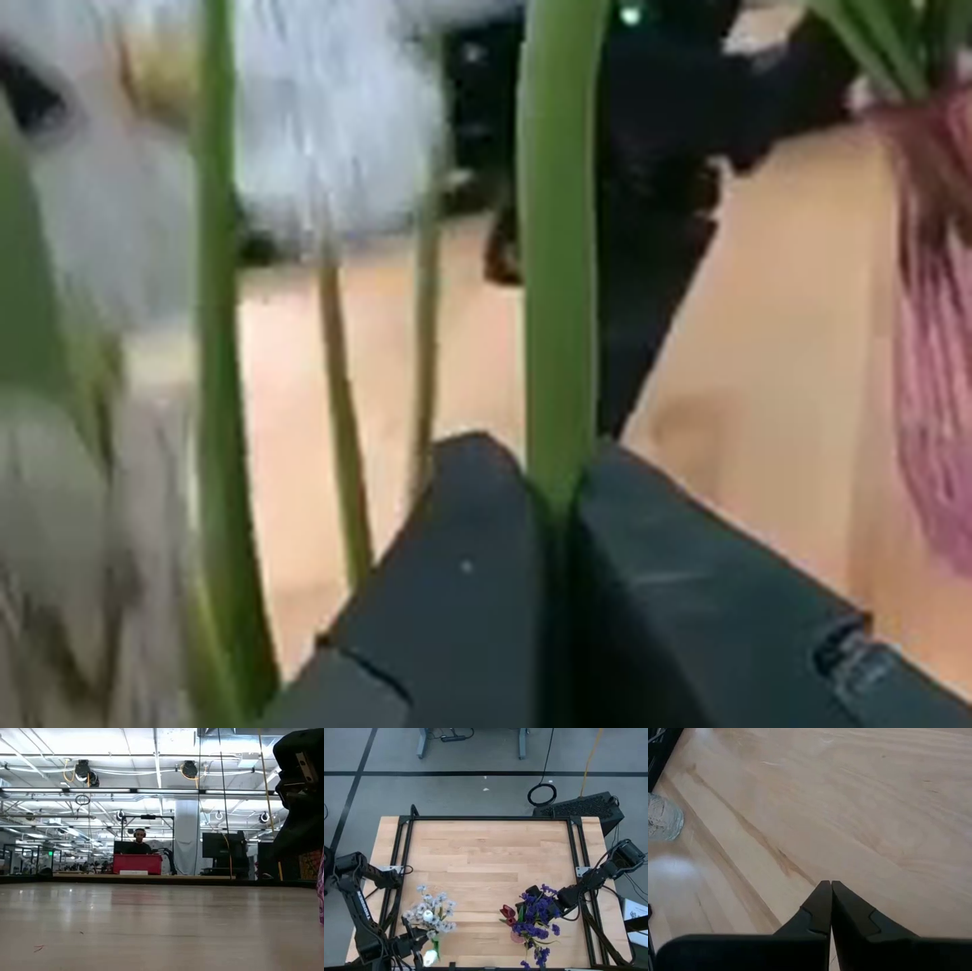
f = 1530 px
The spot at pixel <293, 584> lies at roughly 58.7cm from the camera.
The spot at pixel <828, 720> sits 6.7cm from the camera.
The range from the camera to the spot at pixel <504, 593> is 8.0cm.
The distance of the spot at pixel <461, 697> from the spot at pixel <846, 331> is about 55.2cm.
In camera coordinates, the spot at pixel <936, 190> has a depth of 41.3cm.
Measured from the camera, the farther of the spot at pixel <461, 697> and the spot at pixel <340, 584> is the spot at pixel <340, 584>.
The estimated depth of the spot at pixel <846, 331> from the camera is 60.2cm.
